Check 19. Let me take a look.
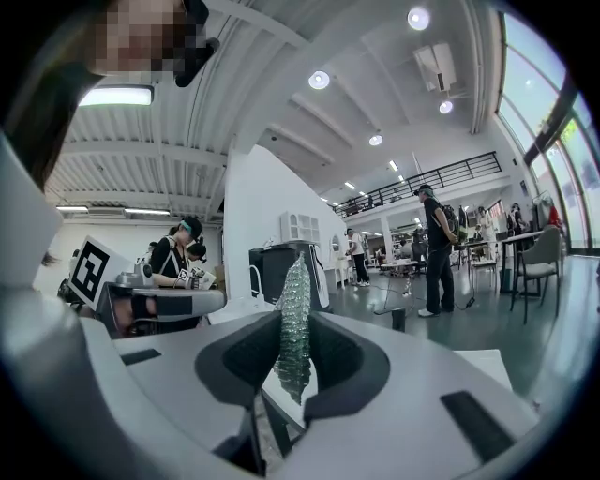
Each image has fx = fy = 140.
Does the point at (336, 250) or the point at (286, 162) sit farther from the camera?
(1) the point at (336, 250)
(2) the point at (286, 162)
(2) the point at (286, 162)
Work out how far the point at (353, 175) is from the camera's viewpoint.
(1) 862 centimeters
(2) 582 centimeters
(2) 582 centimeters
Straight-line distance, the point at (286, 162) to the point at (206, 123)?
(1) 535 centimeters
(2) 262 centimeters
(1) 535 centimeters
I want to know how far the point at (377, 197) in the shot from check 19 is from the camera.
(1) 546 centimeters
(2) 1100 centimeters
(1) 546 centimeters
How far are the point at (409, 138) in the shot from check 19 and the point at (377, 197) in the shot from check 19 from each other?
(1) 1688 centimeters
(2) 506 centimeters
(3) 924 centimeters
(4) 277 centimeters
(4) 277 centimeters
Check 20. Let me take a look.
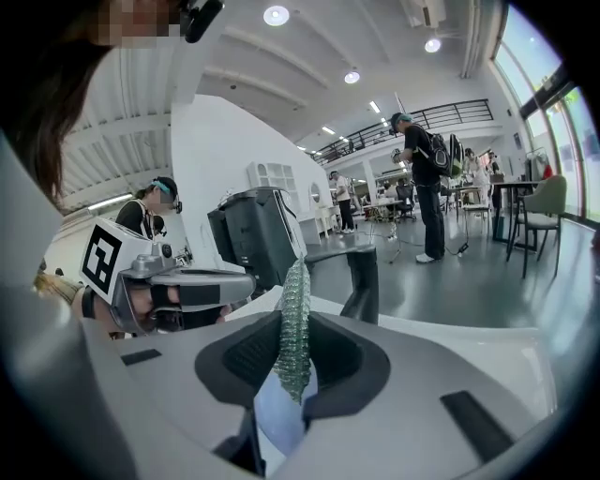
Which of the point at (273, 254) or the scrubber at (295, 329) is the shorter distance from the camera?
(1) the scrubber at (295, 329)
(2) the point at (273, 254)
(1) the scrubber at (295, 329)
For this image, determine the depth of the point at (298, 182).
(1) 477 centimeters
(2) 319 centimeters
(2) 319 centimeters
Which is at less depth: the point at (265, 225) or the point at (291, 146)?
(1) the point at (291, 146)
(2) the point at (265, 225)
(2) the point at (265, 225)
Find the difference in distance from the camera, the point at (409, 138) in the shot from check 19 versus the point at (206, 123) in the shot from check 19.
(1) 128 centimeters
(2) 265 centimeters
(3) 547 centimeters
(2) 265 centimeters
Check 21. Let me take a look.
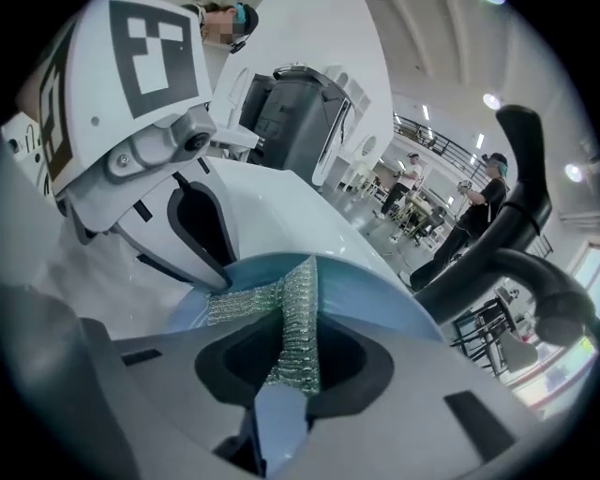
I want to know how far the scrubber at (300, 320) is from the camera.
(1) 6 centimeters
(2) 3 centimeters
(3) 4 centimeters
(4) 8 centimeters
(4) 8 centimeters
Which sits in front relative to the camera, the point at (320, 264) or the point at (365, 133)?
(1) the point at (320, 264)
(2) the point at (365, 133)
(1) the point at (320, 264)
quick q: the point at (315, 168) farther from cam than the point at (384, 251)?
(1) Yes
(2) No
(2) No
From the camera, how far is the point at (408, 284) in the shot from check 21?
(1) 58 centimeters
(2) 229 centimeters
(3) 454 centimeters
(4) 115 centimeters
(4) 115 centimeters
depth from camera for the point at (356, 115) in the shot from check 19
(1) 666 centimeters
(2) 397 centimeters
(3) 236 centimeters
(2) 397 centimeters
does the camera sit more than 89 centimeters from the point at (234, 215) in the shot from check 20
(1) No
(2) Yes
(2) Yes
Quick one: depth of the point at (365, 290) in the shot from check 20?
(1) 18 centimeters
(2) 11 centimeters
(1) 18 centimeters
